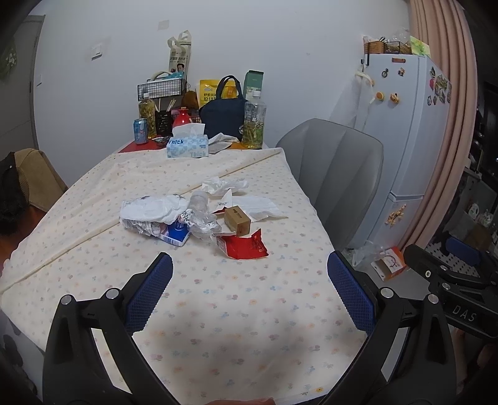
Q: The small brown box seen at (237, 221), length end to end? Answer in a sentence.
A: The length of the small brown box seen at (237, 221) is about 5.8 cm.
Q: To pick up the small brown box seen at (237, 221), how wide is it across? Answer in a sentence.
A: From the image, the width of the small brown box seen at (237, 221) is estimated at 3.6 cm.
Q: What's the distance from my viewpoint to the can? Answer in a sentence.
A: The photo places the can at a depth of 68.6 cm.
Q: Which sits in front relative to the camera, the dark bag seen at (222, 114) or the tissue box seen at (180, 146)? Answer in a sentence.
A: In the depth comparison of the dark bag seen at (222, 114) and the tissue box seen at (180, 146), the closer one is the tissue box.
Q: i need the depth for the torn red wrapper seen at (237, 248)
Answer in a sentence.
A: The torn red wrapper seen at (237, 248) sits 29.4 cm from the camera.
